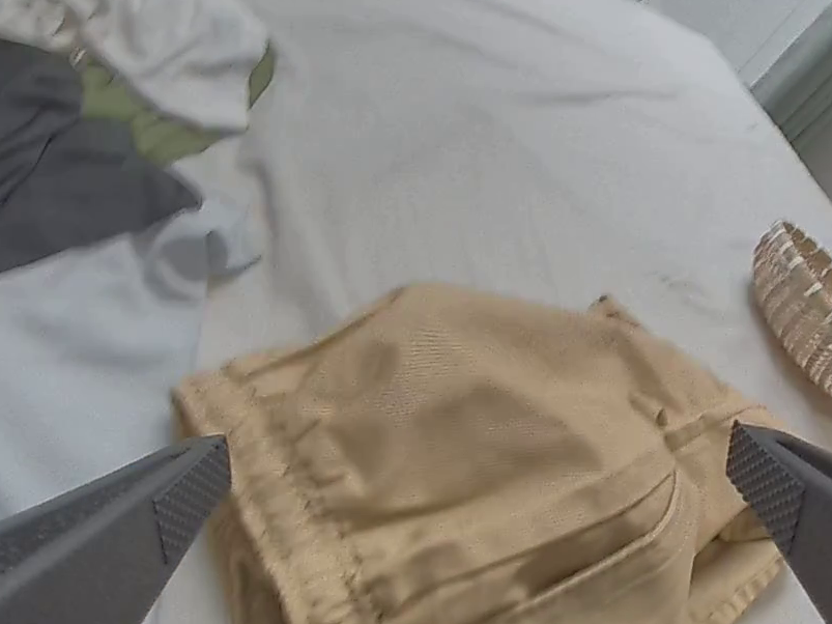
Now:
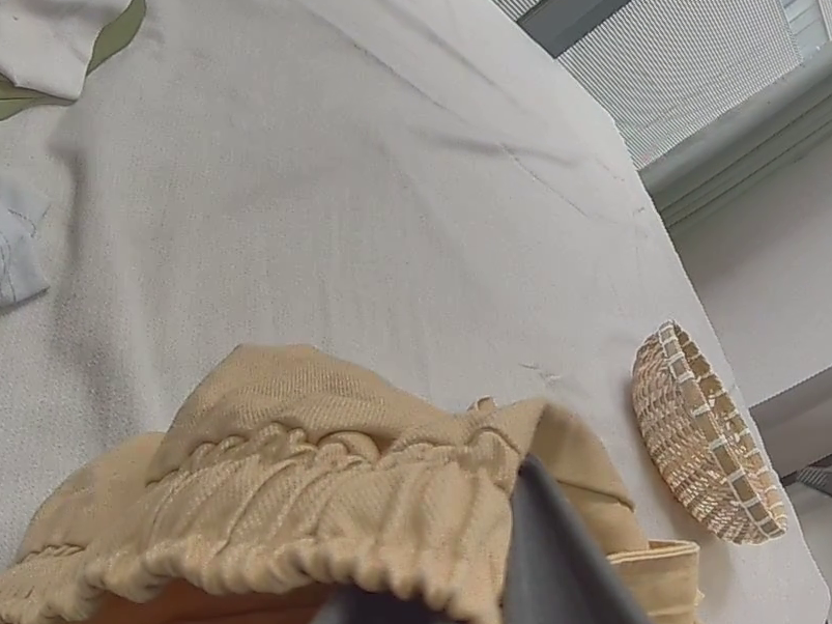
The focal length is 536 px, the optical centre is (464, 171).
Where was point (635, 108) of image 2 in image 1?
[743, 23]
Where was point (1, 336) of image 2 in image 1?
[238, 288]
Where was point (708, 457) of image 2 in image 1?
[826, 332]
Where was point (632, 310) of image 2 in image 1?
[746, 216]
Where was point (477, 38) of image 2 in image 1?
[556, 2]
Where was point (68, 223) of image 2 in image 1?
[263, 212]
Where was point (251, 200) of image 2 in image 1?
[389, 174]
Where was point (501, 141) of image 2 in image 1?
[595, 88]
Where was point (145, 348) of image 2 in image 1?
[334, 286]
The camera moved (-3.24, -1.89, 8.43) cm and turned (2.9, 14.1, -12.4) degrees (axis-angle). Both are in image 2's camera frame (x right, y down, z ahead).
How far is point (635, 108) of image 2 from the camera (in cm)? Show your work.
Match in image 1: (743, 23)
Lens distortion: too large to triangulate
Estimated depth ≈ 172.3 cm
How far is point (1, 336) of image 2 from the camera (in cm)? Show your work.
Match in image 1: (238, 288)
Lens distortion: too large to triangulate
Estimated depth ≈ 16.5 cm
